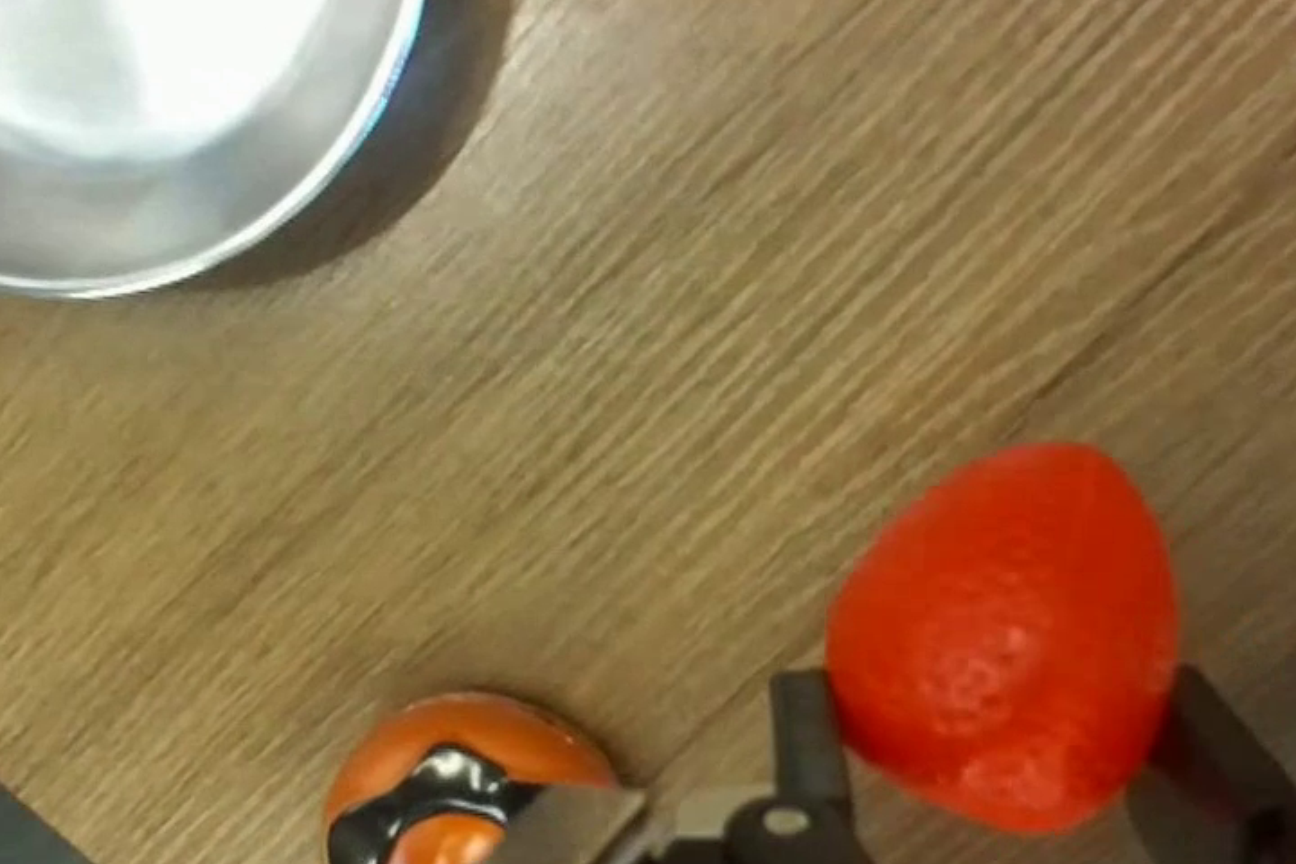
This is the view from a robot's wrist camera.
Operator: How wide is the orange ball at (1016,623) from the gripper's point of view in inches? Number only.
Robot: 1.6
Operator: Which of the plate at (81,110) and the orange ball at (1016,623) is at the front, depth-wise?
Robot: orange ball
